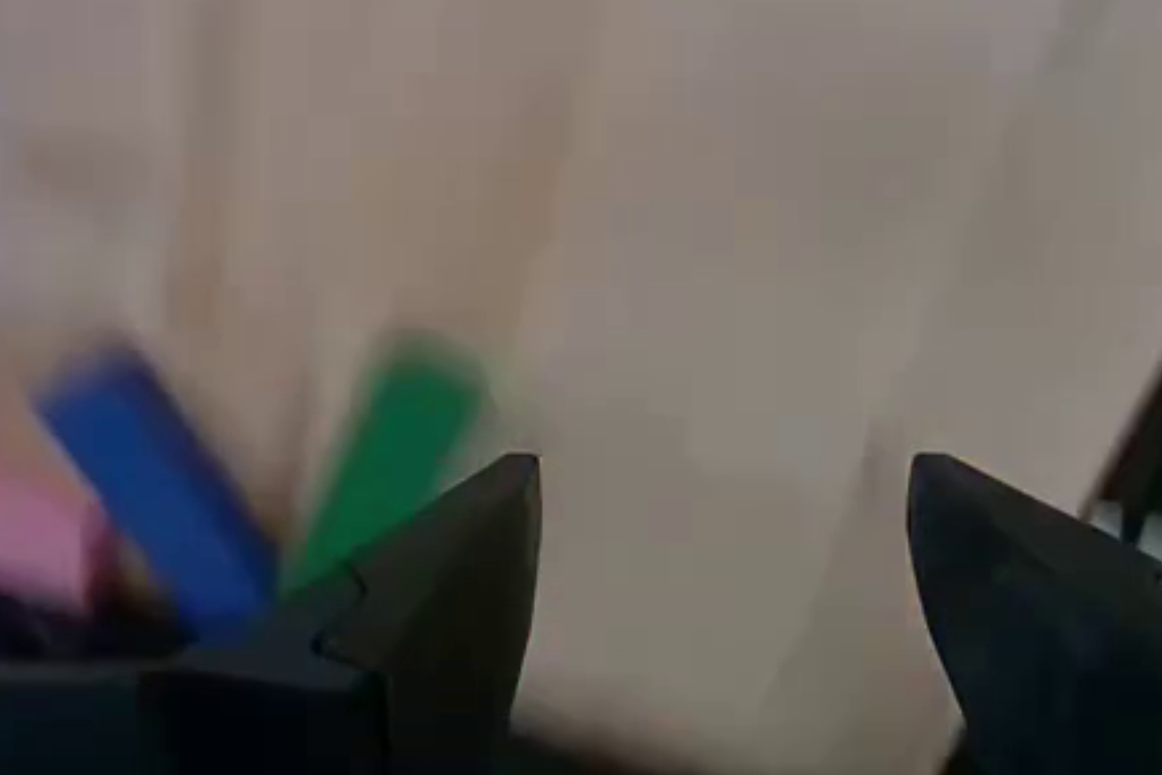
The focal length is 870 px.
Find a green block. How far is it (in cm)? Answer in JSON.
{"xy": [415, 410], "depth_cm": 21.4}
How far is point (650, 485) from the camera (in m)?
0.221
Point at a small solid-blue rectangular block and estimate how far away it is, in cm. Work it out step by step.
Pixel: (172, 498)
Edges: (115, 526), (214, 458)
Size in the image = √((214 − 115)² + (526 − 458)²) = 120 px
Physical size ≈ 3.3 cm
Depth = focal length × physical size / size in the image = 870 × 3.3 / 120 = 23.9 cm
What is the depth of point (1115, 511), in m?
0.208
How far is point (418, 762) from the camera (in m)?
0.065
